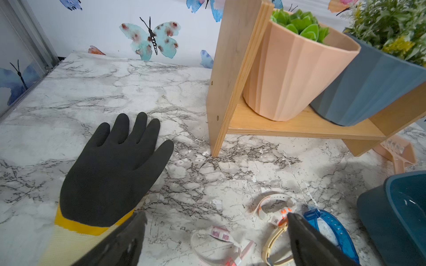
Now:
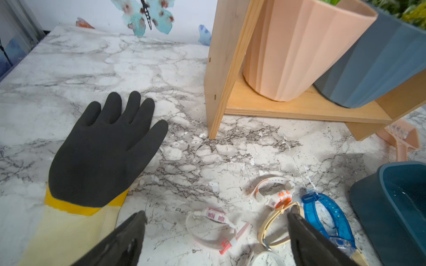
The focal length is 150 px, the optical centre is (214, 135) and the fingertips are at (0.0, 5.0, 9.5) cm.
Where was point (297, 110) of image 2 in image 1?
[295, 129]
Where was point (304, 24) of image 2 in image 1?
[296, 58]
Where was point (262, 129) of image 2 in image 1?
[262, 146]
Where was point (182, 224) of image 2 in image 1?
[187, 243]
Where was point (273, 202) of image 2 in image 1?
[276, 219]
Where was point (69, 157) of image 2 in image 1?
[79, 177]
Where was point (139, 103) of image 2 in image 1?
[145, 123]
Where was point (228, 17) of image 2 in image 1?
[229, 51]
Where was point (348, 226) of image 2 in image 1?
[351, 244]
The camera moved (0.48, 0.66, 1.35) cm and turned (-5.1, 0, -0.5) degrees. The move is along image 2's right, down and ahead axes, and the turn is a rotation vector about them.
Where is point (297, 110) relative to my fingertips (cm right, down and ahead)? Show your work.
Same point in image 1: (295, 129)
Lens distortion: small
With the camera's turn undone = (295, 129) rotated by (5.1, 0, 0.5) degrees = (296, 116)
Shift in y = 116 − 110 = 6 px, too small to triangulate
Depth by eye ≈ 24.4 cm
Right of the camera ≈ 13.4 cm
Down from the camera ≈ -3.8 cm
Offset = (right, down, depth) − fingertips = (13.4, -3.8, 24.4) − (0.0, 5.0, 9.5) = (13.4, -8.8, 14.9) cm
Would closing now pinch that exact spot? no
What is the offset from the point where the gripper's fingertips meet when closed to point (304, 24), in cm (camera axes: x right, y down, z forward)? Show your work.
Same point in image 1: (296, 58)
Lens distortion: small, but non-square pixels can throw off triangulation
Depth by eye ≈ 14.9 cm
Right of the camera ≈ 8.9 cm
Down from the camera ≈ -10.3 cm
Offset = (right, down, depth) − fingertips = (8.9, -10.3, 14.9) − (0.0, 5.0, 9.5) = (8.9, -15.3, 5.4) cm
Would closing now pinch that exact spot? no
